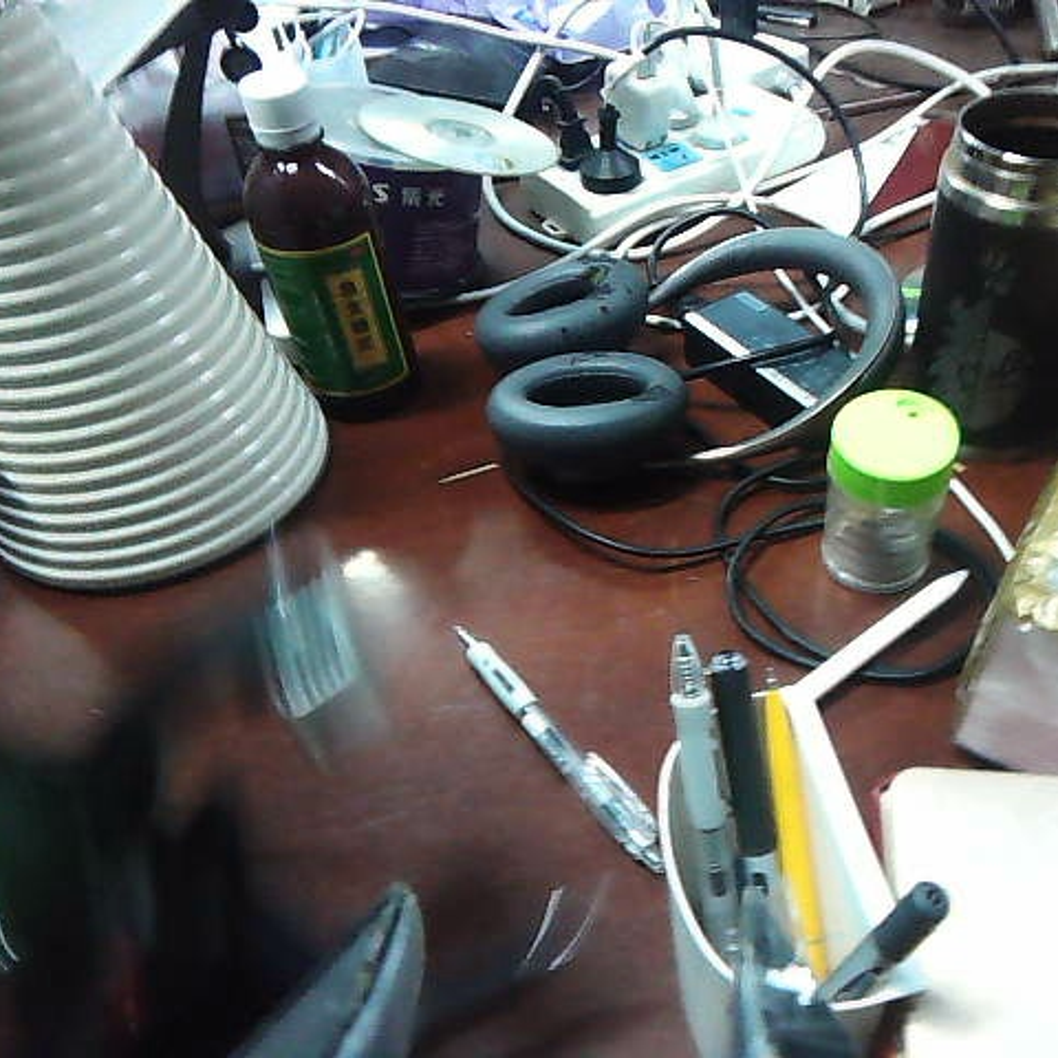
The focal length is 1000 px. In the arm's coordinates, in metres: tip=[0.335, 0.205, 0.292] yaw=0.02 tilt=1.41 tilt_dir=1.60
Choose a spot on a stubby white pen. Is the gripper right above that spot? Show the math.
Stubby white pen: at (880, 635)
Going straight down, the gripper lands: below the image
Error right in the image ≈ 0.080 m
Error up in the image ≈ 0.241 m
Image right, in the arm's axes = (cos(yaw), sin(yaw)) = (cos(0.02), sin(0.02)) = (1.000, 0.020)
Image up, in the arm's axes = (-sin(yaw), cos(yaw)) = (-0.020, 1.000)
Move = error right * image right + error up * image up = 0.080 * (1.000, 0.020) + 0.241 * (-0.020, 1.000) = (0.075, 0.243) m
New position = tip + move = (0.335, 0.205) + (0.075, 0.243) = (0.410, 0.448) m
Distance to move = sqrt(0.075^2 + 0.243^2) = 0.254 m
Lined up (within 0.02 m)? 0.254 >= 0.02, so no
